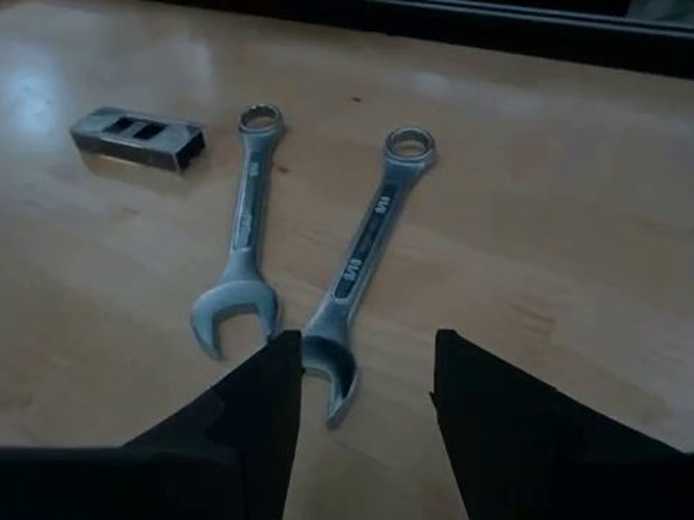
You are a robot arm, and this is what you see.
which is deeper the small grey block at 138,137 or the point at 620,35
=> point at 620,35
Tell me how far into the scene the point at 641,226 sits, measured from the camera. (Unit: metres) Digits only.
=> 0.181
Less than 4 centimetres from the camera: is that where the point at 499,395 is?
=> Nope.
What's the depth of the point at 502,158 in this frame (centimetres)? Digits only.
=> 21.4
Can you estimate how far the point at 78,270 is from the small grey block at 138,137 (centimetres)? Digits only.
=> 7.9
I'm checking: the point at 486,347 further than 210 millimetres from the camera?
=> Nope.
